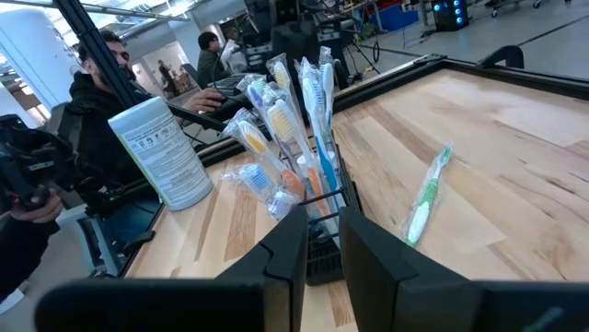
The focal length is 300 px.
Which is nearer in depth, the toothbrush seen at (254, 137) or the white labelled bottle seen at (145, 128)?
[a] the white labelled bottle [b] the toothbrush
b
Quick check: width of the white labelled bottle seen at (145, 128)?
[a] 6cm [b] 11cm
b
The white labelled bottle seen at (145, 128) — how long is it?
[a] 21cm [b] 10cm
a
